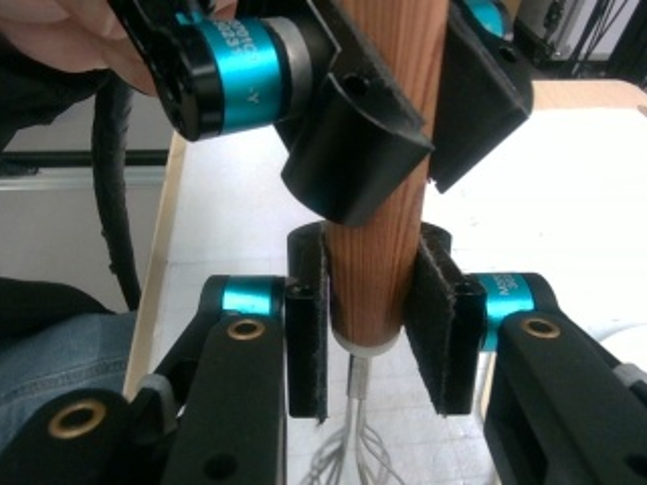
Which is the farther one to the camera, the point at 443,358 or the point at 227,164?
the point at 227,164

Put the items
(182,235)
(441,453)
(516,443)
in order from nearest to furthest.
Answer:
(516,443) → (441,453) → (182,235)

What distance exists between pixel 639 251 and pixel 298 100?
1.269 feet

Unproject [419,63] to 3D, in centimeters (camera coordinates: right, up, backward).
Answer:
(1.6, 3.0, -7.3)

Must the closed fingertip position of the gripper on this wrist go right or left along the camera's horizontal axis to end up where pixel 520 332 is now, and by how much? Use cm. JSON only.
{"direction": "right", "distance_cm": 2.2}

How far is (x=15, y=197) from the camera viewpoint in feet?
4.31

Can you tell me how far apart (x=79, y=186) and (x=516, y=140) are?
1.31 m

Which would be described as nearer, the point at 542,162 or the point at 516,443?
the point at 516,443

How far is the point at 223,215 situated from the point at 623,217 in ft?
1.12

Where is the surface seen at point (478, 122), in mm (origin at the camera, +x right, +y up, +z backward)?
(26, 20, -73)

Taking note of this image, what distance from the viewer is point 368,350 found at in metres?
0.10

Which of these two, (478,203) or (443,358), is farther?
(478,203)

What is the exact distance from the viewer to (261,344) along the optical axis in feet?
0.21

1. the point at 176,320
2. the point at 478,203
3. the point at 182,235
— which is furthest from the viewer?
the point at 478,203

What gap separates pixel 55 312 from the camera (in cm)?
37.5

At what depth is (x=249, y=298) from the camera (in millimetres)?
80

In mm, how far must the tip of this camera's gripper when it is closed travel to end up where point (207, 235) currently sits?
247

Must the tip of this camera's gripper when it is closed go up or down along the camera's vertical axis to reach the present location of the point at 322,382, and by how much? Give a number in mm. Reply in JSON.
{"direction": "down", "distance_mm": 21}

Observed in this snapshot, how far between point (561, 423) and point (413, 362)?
0.757 feet

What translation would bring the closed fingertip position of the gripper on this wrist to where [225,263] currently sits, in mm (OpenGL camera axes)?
(-80, -9, -209)

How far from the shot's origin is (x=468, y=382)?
0.262 ft

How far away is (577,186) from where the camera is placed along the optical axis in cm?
40.4

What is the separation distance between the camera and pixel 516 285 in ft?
0.26

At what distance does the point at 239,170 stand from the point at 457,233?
197 millimetres

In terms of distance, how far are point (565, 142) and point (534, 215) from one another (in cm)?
13.3

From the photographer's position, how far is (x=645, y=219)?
0.38m

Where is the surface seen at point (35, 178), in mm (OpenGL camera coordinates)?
(-907, 200, -1365)
